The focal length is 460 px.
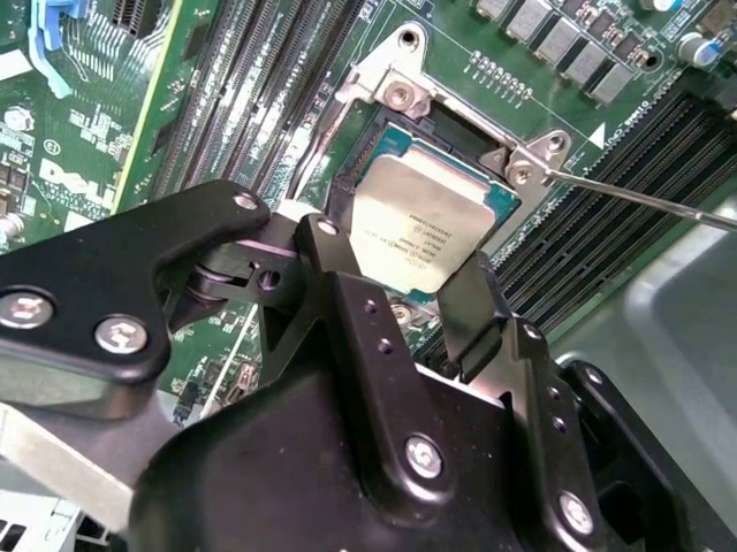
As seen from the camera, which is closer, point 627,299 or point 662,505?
point 662,505

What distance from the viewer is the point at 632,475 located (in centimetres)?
9.5

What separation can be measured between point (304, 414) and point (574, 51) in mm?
118

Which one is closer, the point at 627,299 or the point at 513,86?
the point at 513,86

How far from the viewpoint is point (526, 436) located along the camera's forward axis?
0.265ft

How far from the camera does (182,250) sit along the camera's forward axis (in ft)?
0.272

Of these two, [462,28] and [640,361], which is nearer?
[462,28]

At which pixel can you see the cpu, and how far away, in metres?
(430, 216), 0.145 metres

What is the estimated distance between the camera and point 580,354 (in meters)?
0.181

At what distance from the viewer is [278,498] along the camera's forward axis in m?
0.054

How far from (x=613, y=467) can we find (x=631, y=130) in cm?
10.0

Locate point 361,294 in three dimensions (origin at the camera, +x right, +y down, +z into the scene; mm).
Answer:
(-1, 4, 87)

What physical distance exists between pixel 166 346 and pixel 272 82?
0.096 meters

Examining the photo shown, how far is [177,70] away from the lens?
11.5 centimetres

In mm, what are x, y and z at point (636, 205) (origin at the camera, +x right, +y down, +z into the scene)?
(91, -23, 152)

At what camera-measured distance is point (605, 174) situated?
14.5 centimetres

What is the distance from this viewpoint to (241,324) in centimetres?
19.3

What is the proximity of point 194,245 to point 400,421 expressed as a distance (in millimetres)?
50
